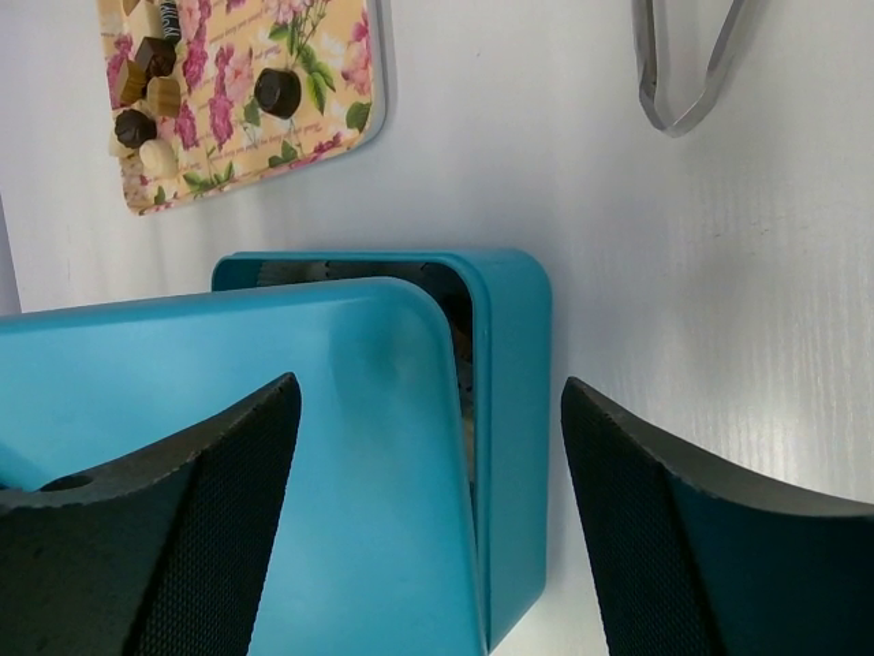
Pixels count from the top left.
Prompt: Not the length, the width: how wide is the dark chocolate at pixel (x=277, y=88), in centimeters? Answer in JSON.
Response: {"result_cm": 2.7}

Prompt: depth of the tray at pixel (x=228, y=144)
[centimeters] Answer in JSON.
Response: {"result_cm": 36.7}

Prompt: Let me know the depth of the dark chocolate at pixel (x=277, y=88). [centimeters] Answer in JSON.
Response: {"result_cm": 30.7}

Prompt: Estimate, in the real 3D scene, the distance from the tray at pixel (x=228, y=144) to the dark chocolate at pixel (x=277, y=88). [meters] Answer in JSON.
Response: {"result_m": 0.080}

